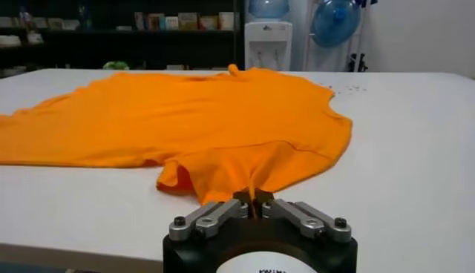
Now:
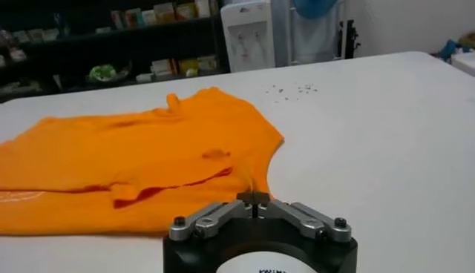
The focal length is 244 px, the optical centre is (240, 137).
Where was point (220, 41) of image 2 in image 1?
[236, 55]
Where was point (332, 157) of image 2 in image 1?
[406, 135]
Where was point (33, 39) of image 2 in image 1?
[50, 27]
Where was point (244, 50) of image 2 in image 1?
[261, 65]
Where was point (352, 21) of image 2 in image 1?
[363, 55]
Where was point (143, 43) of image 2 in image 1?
[161, 46]
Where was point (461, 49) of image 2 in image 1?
hidden
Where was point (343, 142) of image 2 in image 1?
[410, 126]
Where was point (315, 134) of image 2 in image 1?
[380, 119]
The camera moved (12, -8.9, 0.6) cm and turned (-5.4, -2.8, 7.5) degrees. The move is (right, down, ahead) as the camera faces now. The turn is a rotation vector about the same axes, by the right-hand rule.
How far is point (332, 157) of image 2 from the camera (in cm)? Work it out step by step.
Match in image 1: (406, 135)
Lens distortion: small
Without the rotation = (406, 135) rotated by (5.4, 2.8, -7.5) degrees = (422, 88)
Disparity in x = 422 - 332 = 90 px
Pixels from centre = 422 - 240 = 182 px
Depth = (focal length × move right - pixels from centre × move ahead) / disparity = (244 × 12 - 182 × 0.6) / 90 = (2928 - 109.2) / 90 = 2818.8 / 90 = 31.3 cm
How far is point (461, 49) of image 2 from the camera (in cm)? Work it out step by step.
Match in image 1: hidden, so can't triangulate
Depth ≈ 148.0 cm
